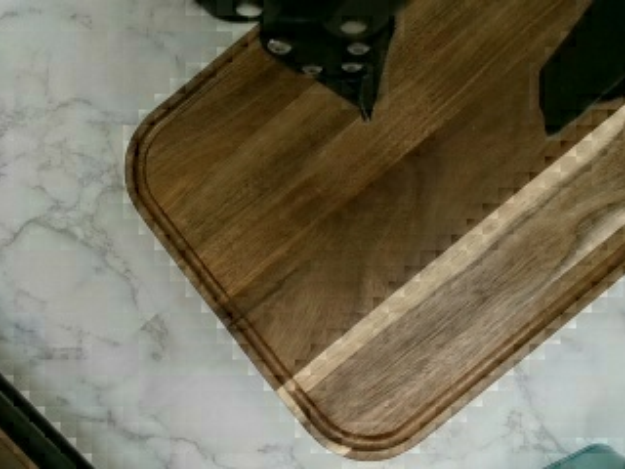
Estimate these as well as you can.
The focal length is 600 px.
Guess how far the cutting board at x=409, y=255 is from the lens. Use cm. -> around 42.9 cm
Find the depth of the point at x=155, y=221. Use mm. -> around 457 mm
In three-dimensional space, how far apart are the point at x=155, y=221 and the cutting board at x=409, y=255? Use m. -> around 0.190 m
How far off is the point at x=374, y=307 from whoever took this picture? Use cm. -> around 42.7 cm
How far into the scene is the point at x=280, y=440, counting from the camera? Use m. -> around 0.439 m
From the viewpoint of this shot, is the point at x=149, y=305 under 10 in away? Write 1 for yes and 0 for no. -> 0
